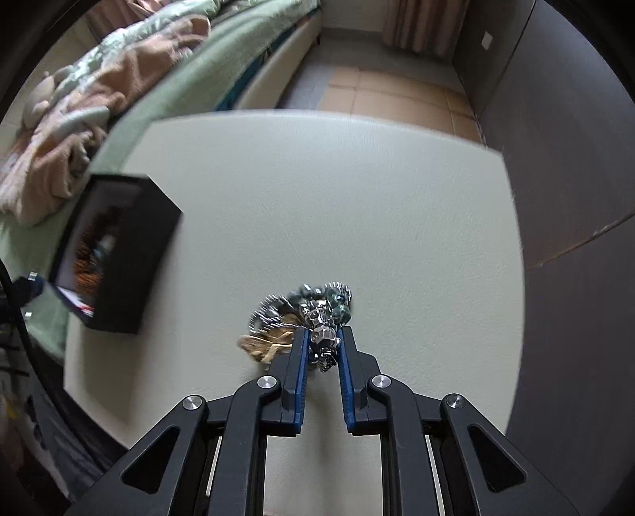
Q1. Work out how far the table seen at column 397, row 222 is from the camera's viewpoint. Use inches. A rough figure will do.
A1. About 7 inches.

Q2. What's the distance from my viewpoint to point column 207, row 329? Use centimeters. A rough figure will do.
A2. About 16 centimeters.

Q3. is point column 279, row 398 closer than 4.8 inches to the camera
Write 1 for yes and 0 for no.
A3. 1

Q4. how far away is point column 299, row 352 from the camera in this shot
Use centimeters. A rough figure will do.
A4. About 10 centimeters.

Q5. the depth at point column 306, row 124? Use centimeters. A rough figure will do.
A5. About 21 centimeters.

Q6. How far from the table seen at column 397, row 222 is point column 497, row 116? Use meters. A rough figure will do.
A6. About 0.93 meters.

